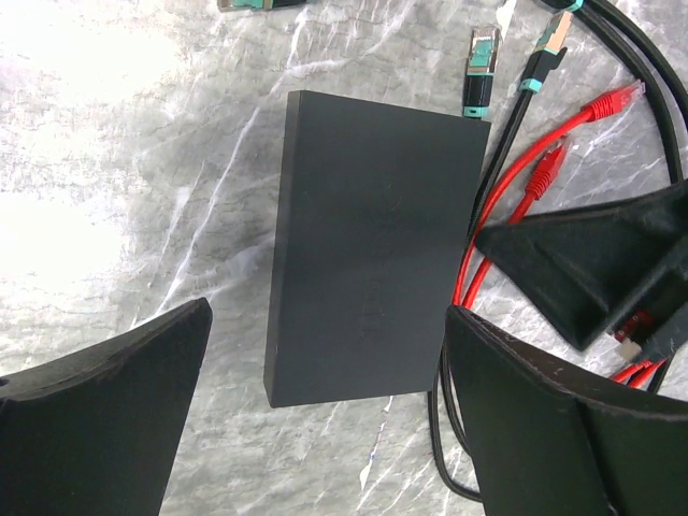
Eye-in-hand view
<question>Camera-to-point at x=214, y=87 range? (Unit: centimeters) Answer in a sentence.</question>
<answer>The distance from the camera to the point at x=214, y=87 is 18.6 centimetres.</answer>
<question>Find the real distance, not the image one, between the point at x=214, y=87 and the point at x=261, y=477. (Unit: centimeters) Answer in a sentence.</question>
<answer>The real-world distance between the point at x=214, y=87 and the point at x=261, y=477 is approximately 23.1 centimetres.</answer>
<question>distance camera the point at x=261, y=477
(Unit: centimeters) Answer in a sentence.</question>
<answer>The distance between the lens and the point at x=261, y=477 is 26.8 centimetres.</answer>
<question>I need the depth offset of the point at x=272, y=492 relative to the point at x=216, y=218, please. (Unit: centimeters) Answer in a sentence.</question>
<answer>Behind the point at x=216, y=218, at a greater camera distance, sits the point at x=272, y=492, by 7.0 centimetres.</answer>
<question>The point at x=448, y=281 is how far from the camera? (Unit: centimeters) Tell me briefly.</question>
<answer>The depth of the point at x=448, y=281 is 23.4 centimetres.</answer>
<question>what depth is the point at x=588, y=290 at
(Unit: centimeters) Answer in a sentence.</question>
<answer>The distance from the camera to the point at x=588, y=290 is 19.3 centimetres.</answer>
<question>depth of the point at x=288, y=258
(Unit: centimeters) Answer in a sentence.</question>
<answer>The distance from the camera to the point at x=288, y=258 is 19.7 centimetres.</answer>
